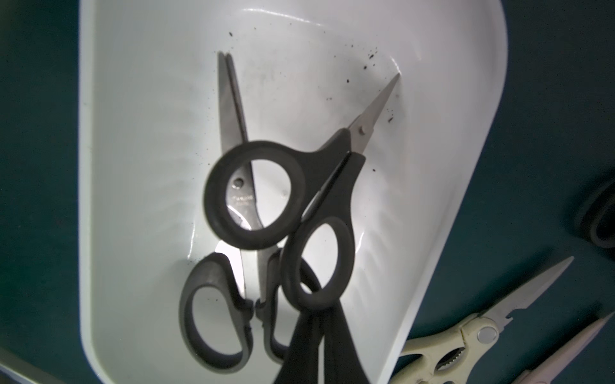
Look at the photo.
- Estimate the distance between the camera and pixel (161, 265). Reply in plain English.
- The scene depth at pixel (161, 265) is 15.5 cm.
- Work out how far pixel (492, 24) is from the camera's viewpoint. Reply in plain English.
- The range from the camera to pixel (492, 24) is 8.5 cm.
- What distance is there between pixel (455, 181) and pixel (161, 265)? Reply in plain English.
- The vector from pixel (455, 181) to pixel (161, 265) has a length of 19.0 cm.
